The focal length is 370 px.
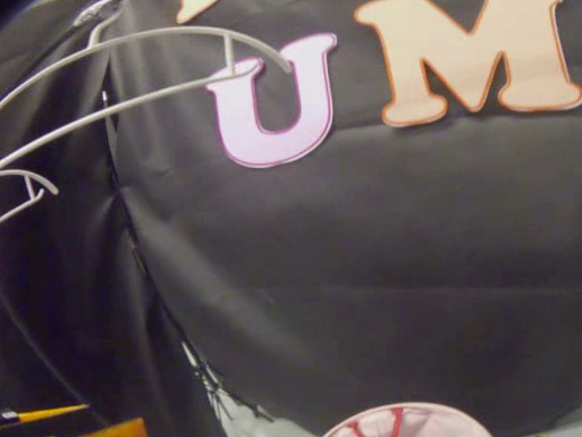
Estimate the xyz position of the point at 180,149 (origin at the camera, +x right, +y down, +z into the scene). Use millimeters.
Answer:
(-278, -198, 852)

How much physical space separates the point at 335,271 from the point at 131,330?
58.8 cm

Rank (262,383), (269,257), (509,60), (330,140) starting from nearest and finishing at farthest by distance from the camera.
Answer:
(509,60)
(330,140)
(269,257)
(262,383)

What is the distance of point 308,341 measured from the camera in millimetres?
787

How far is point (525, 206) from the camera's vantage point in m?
0.52

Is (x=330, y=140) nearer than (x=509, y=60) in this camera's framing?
No

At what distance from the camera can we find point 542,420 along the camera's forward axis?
0.65 meters

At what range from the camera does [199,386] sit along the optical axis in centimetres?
100.1

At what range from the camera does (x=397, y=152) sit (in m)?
0.61

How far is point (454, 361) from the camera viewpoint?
0.65m

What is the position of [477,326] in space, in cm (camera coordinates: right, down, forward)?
(35.3, 23.2, 59.9)

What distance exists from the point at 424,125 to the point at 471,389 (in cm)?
66.4

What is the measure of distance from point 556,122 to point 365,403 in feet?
2.73

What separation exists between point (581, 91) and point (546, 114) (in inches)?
3.17

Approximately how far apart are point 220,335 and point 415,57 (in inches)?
32.71

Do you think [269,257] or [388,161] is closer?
[388,161]

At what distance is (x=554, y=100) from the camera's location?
45.2 cm

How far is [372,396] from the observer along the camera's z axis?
76.8 centimetres

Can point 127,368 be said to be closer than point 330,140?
No

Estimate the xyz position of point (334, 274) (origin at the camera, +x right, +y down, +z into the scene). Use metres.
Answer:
(0.086, 0.126, 0.717)

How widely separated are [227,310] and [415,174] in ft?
1.84

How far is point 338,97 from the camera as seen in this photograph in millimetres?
645

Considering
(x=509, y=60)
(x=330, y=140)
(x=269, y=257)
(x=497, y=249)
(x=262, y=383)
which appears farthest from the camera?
(x=262, y=383)
